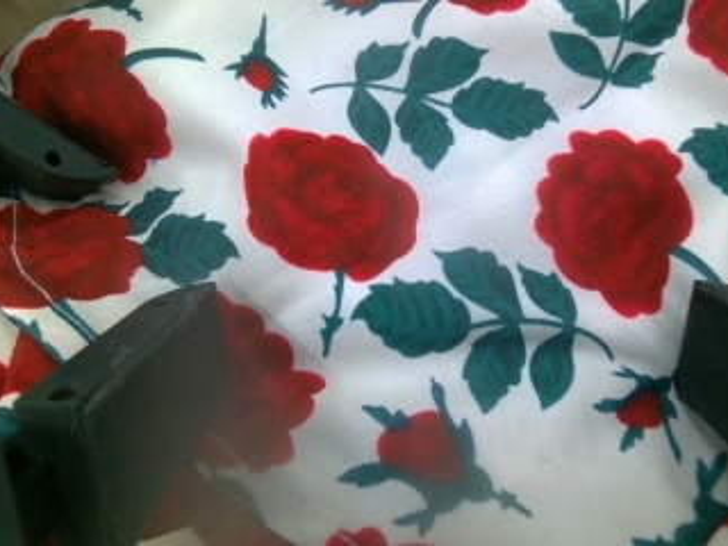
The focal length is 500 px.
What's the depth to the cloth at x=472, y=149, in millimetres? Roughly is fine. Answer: Estimated at 102 mm.
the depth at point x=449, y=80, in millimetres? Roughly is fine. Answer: It's about 112 mm away.
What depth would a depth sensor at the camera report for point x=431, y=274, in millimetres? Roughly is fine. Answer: Roughly 90 mm from the viewpoint.
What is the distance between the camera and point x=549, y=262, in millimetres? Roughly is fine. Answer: It's about 89 mm away.
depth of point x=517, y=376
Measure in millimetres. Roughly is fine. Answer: It's about 88 mm away.
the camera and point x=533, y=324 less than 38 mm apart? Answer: No
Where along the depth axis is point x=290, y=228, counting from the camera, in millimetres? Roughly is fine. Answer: Maybe 100 mm.
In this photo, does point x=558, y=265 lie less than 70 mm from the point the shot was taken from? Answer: No
